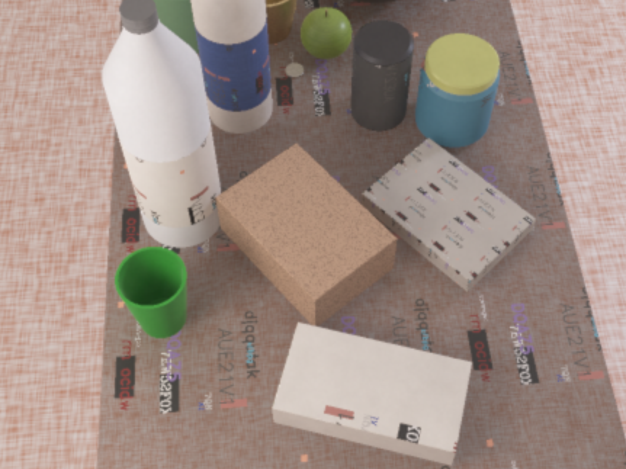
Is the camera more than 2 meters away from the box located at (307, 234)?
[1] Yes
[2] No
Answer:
2
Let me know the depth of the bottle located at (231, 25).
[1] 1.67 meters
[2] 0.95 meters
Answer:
2
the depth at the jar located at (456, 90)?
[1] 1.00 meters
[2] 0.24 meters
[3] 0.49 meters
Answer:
1
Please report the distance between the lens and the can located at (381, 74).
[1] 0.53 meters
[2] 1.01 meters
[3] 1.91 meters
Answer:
2
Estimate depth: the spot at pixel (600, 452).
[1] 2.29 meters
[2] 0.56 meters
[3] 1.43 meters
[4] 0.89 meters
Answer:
4
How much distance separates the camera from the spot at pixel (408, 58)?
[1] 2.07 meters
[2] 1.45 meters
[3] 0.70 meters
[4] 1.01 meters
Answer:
4
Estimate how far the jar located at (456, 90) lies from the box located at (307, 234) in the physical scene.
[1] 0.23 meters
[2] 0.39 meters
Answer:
1
